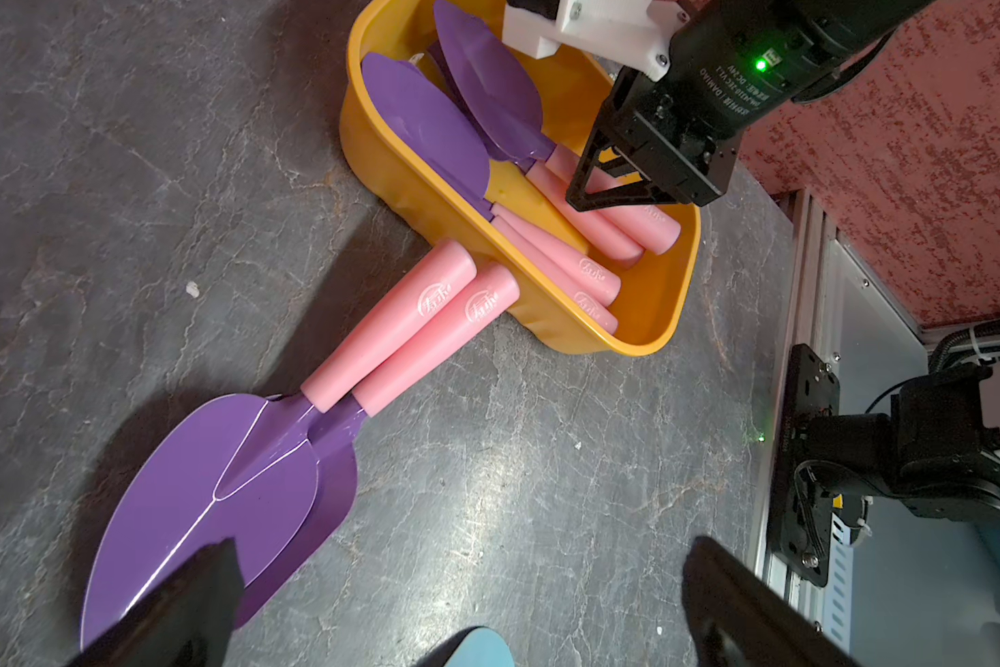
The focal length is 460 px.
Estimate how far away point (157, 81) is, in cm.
23.7
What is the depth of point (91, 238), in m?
0.208
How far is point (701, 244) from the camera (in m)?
0.440
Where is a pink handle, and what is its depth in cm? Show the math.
Position in the image: (428, 286)
Endpoints: (311, 402), (466, 250)
Size in pixels = √((466 - 311)² + (402 - 250)²) = 217 px
Actual size ≈ 10.1 cm
Depth = focal length · actual size / size in pixels = 460 · 10.1 / 217 = 21.4 cm
